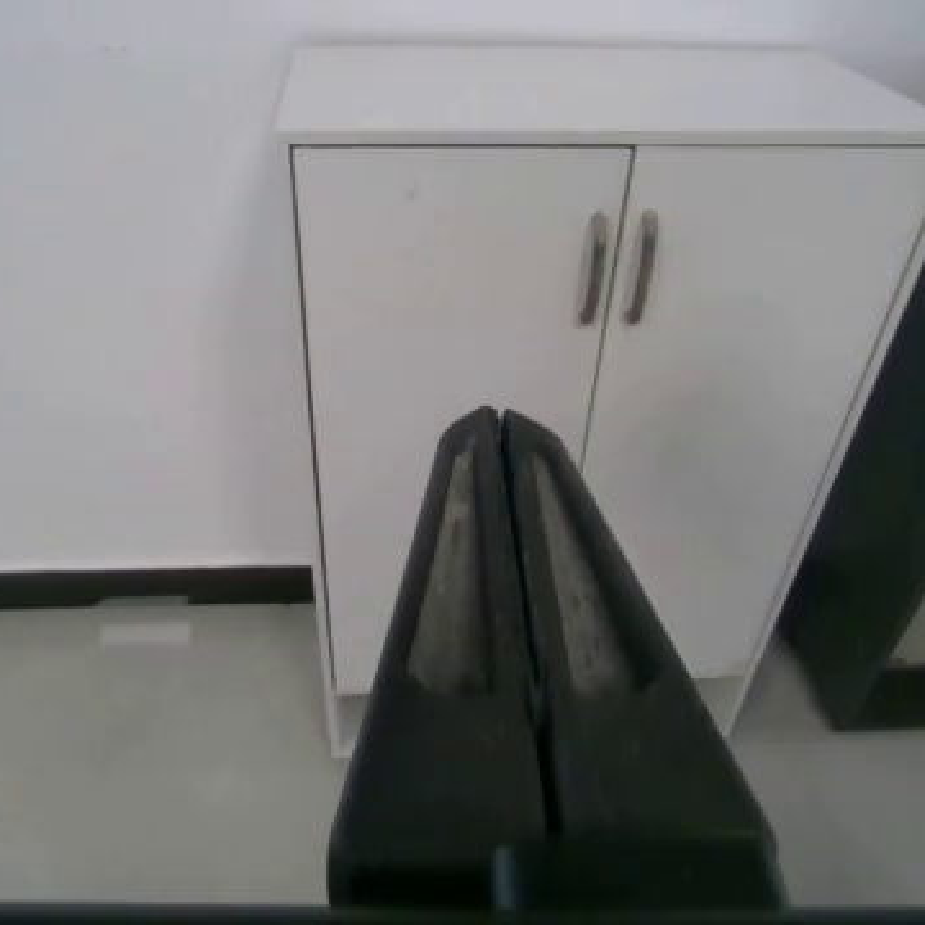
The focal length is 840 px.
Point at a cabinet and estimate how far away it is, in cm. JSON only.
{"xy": [615, 98], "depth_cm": 56.1}
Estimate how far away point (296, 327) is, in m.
0.578
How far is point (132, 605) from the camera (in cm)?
102.3
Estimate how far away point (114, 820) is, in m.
0.811
